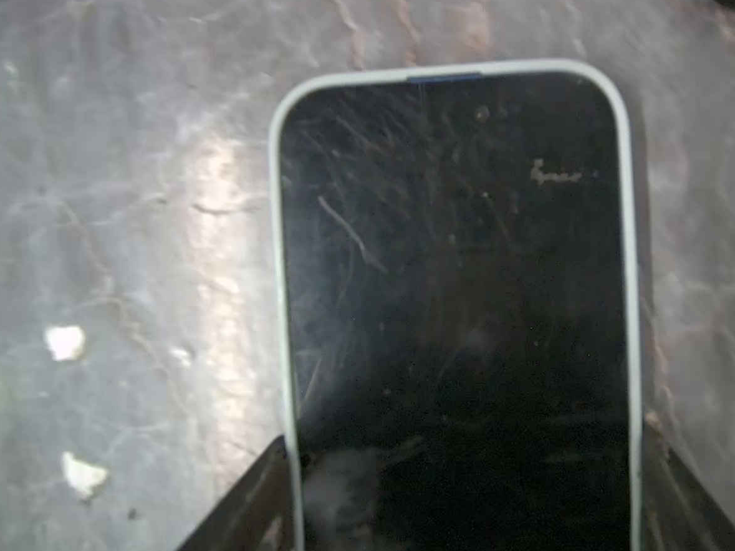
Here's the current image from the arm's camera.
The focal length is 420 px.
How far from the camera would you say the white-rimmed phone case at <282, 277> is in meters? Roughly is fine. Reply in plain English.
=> Roughly 0.10 m.
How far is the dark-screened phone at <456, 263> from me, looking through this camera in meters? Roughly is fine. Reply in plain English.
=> Close to 0.09 m.
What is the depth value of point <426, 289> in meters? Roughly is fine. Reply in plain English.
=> The depth is 0.09 m.
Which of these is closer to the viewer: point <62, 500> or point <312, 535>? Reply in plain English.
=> Point <312, 535> is closer.
